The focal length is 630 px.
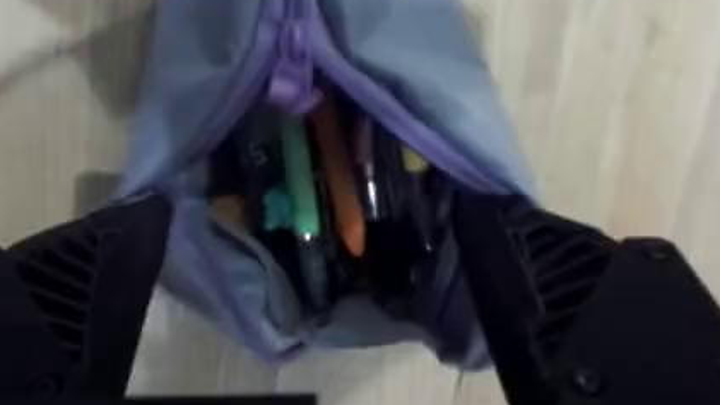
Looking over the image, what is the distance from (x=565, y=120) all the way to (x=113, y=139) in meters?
0.20

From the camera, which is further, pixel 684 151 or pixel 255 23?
pixel 684 151

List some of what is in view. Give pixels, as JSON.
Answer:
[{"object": "bag", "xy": [250, 23]}]

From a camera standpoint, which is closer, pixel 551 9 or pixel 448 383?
pixel 551 9

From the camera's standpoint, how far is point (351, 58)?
187 millimetres

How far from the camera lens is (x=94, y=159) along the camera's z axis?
0.831 ft

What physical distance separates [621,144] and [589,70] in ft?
0.13

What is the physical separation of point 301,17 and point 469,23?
104 mm

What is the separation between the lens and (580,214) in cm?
30.4

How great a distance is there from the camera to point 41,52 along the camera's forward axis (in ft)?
0.78

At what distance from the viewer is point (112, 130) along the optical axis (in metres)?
0.25

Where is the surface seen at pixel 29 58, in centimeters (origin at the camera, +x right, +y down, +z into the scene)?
(-13.1, -5.7, 23.6)

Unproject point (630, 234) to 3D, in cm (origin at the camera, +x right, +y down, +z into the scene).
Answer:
(12.8, 1.5, 31.3)

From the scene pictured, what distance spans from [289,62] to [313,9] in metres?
0.02

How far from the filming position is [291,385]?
303mm

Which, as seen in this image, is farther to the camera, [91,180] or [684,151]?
[684,151]

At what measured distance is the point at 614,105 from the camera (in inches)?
11.43

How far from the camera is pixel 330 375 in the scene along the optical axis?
0.30 metres
